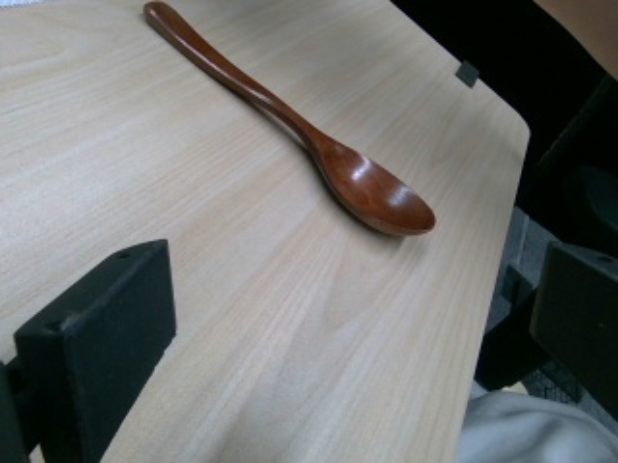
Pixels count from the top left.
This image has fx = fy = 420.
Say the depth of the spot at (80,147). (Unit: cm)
15.7 cm
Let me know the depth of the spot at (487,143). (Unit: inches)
13.3 in
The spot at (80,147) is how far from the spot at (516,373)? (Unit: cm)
45.1 cm
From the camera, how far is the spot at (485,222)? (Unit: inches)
10.5 in
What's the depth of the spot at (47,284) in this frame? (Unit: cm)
12.6 cm
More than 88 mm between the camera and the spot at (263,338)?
Yes
